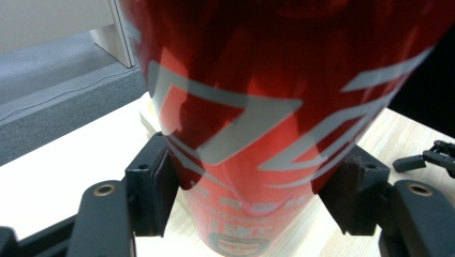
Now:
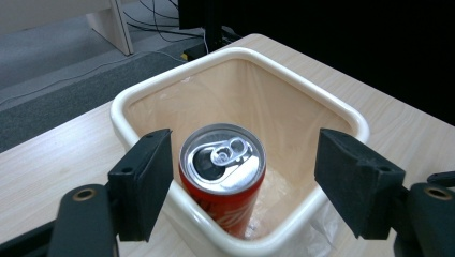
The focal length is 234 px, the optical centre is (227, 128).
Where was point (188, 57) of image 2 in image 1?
hidden
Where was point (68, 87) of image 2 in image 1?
[72, 98]
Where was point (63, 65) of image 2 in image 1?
[68, 78]
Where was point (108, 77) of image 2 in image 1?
[111, 89]
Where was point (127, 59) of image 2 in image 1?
[129, 71]
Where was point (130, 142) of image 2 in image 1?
[156, 126]
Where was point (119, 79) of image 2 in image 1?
[122, 90]
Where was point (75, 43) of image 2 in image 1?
[79, 57]
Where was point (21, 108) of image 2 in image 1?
[29, 119]
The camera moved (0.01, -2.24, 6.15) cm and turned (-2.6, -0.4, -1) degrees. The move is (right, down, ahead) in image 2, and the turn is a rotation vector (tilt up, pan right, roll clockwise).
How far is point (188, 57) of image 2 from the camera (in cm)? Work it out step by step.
Same point in image 1: hidden, so can't triangulate
Depth by eye ≈ 158.7 cm
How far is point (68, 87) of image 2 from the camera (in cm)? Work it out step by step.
Same point in image 1: (72, 98)
Lens distortion: small
Without the rotation = (72, 98) rotated by (2.6, 0.4, 1) degrees = (74, 85)
Parallax in x = 74 - 68 = 6 px, too small to triangulate
Depth by eye ≈ 134.5 cm
